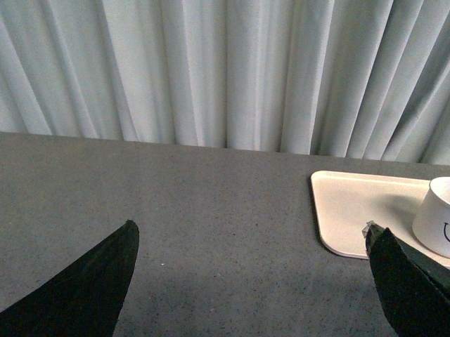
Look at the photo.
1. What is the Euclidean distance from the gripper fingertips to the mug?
392 mm
